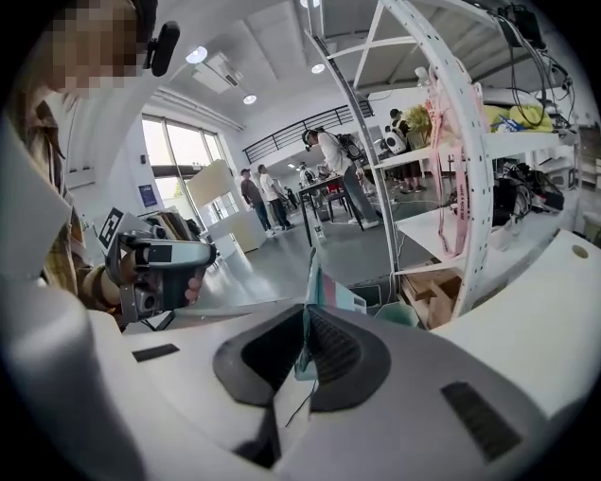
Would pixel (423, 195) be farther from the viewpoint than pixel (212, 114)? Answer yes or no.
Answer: no
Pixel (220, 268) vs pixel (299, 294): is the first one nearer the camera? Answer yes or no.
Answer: no
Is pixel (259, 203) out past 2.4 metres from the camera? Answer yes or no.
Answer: yes
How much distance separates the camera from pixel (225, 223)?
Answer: 2.78 metres
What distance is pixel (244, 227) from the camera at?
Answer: 2.76 metres
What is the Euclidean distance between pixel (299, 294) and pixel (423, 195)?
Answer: 2.62 metres
